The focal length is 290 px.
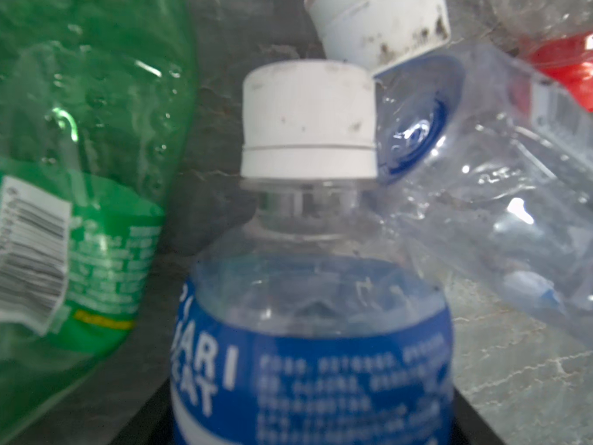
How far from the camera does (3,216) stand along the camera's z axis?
0.201 feet

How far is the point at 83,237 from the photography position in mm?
63

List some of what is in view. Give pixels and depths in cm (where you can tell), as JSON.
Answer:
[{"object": "blue-label bottle", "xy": [310, 354]}, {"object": "crushed green bottle", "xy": [11, 173], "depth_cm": 6.0}]

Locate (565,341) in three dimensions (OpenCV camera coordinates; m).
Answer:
(0.146, 0.060, 0.162)

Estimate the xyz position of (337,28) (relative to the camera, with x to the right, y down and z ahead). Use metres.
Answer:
(0.009, -0.042, 0.065)

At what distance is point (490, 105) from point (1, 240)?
0.105 meters

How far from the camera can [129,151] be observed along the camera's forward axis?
0.215ft

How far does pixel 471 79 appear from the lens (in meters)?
0.062

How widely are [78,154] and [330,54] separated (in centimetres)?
6.1

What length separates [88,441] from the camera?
99mm

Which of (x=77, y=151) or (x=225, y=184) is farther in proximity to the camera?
(x=225, y=184)

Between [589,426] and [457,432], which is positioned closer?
[457,432]

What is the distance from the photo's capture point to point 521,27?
10.1 cm

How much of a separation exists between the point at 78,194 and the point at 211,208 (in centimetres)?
3.8

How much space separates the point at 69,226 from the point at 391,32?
3.12 inches

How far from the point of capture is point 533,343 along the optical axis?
15.4 cm

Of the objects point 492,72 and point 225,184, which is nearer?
point 492,72

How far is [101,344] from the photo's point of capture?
0.216ft
